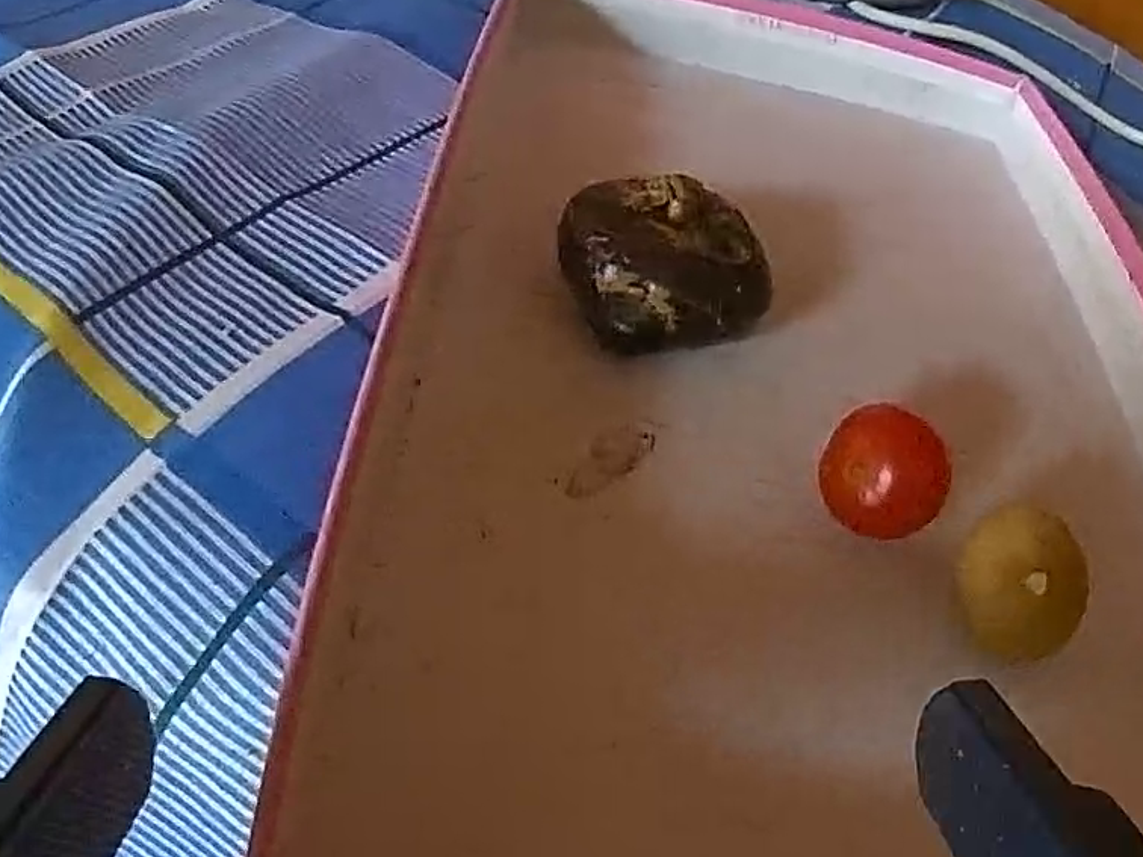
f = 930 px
> Looking at this photo, which side of the dark lumpy fruit at pixel (661, 262) holds the red tomato at pixel (888, 466), right or left?
A. left B. right
B
> Tap the dark lumpy fruit at pixel (661, 262) on its side nearest the pale yellow-brown round fruit at pixel (1022, 561). Does it scoot left or right as the camera sees it?
A. right B. left
B
